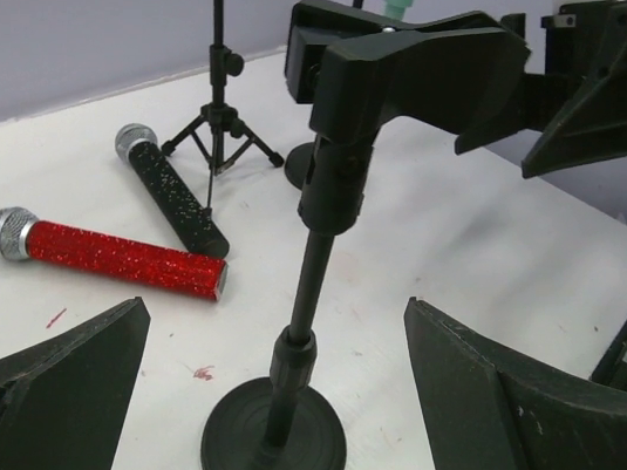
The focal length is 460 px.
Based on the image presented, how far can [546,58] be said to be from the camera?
0.40 meters

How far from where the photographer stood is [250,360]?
0.40 m

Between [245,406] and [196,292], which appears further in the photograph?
[196,292]

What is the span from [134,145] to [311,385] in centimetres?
34.8

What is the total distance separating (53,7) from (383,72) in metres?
0.64

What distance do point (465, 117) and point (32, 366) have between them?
14.7 centimetres

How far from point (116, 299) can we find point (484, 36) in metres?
0.39

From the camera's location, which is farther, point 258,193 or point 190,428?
point 258,193

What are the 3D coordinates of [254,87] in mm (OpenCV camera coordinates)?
(-99, -246, 774)

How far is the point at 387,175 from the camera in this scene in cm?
63.6

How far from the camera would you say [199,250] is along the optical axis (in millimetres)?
445

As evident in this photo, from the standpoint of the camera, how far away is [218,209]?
536mm

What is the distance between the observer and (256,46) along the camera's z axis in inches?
34.94

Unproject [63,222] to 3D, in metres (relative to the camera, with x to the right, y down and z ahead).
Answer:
(-0.271, -0.014, 0.485)

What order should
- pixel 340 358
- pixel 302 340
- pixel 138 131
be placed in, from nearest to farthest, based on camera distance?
pixel 302 340, pixel 340 358, pixel 138 131

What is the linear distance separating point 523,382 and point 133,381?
0.354 feet

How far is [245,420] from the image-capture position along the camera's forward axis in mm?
340

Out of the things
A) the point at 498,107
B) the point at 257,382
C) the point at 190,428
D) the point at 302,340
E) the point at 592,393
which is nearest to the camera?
the point at 592,393

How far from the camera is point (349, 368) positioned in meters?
0.41

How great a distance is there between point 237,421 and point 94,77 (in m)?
0.58

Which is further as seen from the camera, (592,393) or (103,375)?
(103,375)

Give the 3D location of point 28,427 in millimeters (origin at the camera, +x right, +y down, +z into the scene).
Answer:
(-54, 36, 82)

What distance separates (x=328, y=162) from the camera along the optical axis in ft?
0.52
